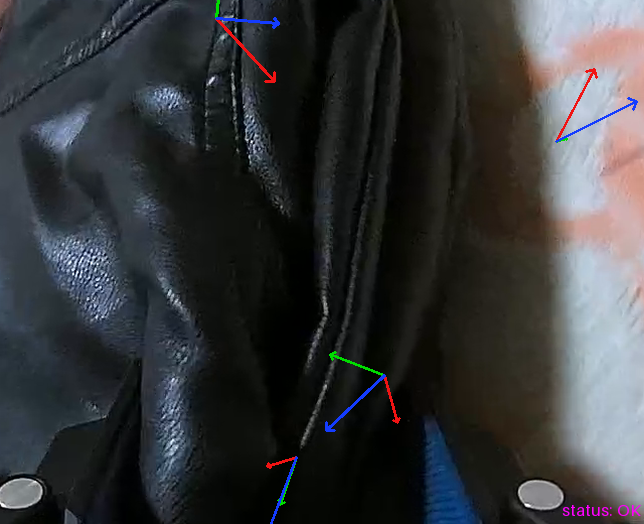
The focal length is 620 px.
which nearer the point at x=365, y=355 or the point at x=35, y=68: point at x=365, y=355
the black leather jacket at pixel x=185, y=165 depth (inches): 4.8
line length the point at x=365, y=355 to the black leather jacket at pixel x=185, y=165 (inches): 2.1
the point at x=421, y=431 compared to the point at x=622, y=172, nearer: point at x=421, y=431
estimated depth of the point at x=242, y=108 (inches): 4.9
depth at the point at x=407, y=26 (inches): 5.8
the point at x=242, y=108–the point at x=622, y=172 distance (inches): 3.7
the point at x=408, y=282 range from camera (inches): 4.8
